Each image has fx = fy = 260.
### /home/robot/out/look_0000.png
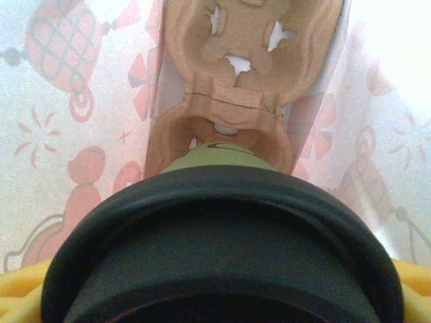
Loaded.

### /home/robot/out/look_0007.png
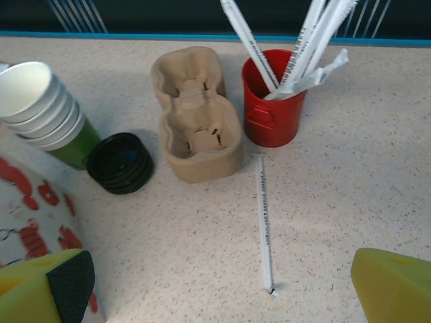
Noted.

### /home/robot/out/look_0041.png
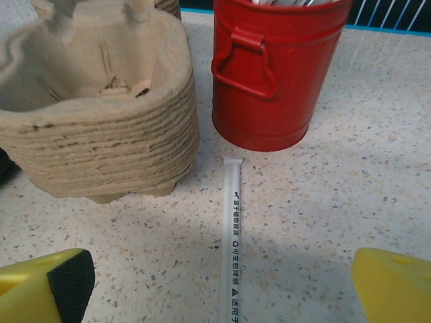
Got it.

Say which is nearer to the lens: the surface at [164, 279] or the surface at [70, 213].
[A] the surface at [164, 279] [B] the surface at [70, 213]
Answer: A
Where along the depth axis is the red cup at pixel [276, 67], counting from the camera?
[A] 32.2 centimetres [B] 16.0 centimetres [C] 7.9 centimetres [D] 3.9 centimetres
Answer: B
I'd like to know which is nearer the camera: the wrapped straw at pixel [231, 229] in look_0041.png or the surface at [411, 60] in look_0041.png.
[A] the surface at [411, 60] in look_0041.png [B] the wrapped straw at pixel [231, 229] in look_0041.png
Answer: B
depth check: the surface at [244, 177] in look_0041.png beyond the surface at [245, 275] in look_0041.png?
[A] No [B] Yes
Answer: B
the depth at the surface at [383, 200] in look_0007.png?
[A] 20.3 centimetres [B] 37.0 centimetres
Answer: B
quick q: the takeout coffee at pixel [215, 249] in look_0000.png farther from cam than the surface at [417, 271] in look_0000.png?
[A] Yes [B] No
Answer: B
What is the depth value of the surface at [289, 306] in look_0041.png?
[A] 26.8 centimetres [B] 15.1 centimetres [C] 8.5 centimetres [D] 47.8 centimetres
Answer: B
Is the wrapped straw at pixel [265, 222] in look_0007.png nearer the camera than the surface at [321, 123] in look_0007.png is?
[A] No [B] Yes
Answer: B
